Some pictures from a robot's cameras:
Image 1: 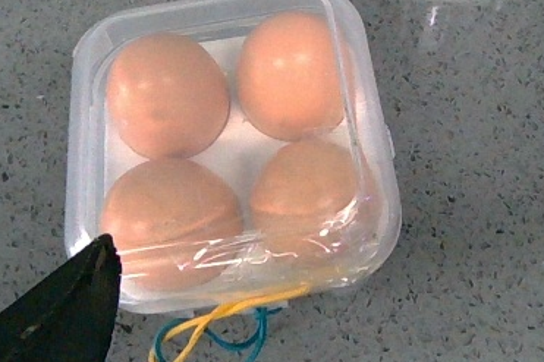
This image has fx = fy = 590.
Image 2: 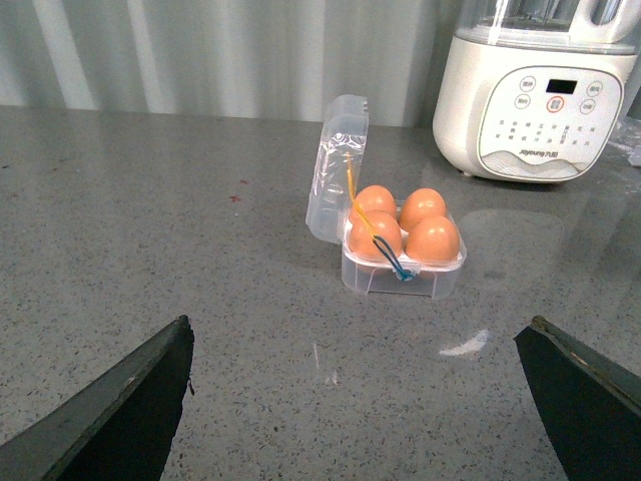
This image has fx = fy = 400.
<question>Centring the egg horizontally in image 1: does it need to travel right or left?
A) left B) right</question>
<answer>B</answer>
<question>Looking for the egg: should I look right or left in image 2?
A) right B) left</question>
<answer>A</answer>
